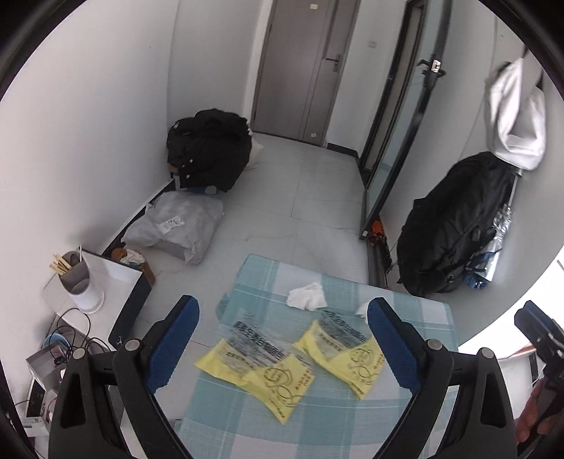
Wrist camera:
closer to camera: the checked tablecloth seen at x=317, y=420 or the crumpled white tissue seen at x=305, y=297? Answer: The checked tablecloth.
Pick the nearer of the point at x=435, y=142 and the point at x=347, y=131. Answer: The point at x=435, y=142.
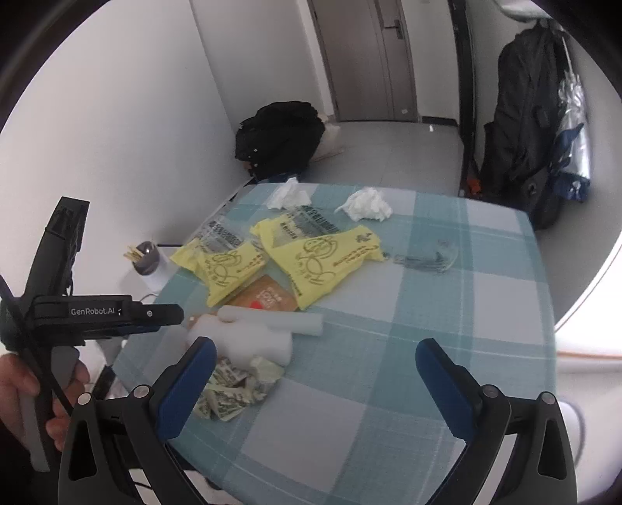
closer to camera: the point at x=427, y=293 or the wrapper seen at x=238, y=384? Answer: The wrapper seen at x=238, y=384.
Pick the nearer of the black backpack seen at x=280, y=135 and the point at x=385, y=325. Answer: The point at x=385, y=325.
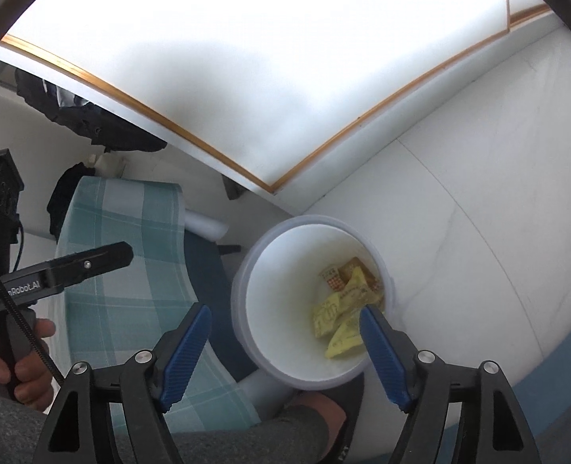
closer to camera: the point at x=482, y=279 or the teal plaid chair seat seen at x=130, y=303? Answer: The teal plaid chair seat seen at x=130, y=303.
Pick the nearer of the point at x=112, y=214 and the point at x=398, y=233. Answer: The point at x=112, y=214.
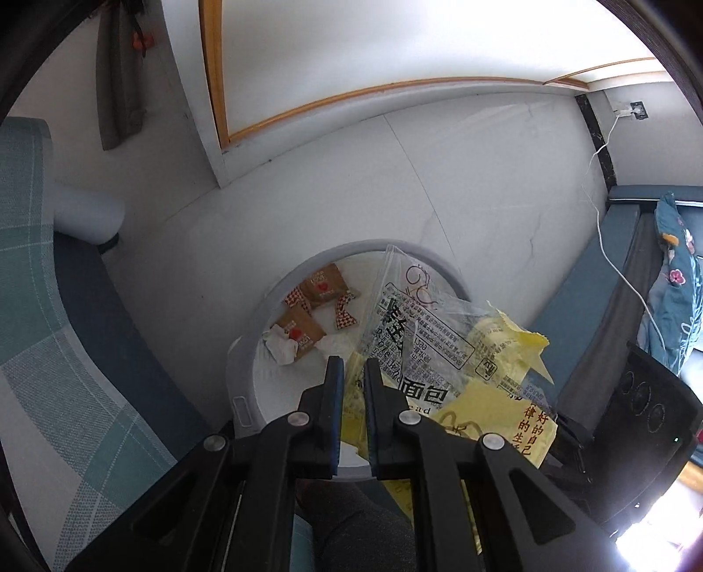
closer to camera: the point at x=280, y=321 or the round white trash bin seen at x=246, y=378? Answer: The round white trash bin seen at x=246, y=378.
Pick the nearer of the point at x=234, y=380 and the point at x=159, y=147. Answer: The point at x=234, y=380.
